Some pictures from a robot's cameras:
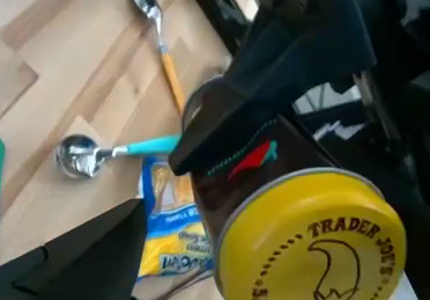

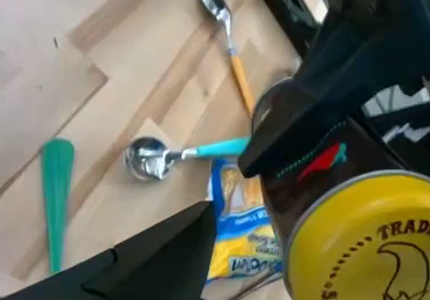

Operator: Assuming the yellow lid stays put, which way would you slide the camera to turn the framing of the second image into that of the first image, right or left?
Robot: right
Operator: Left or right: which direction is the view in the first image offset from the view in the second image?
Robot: right
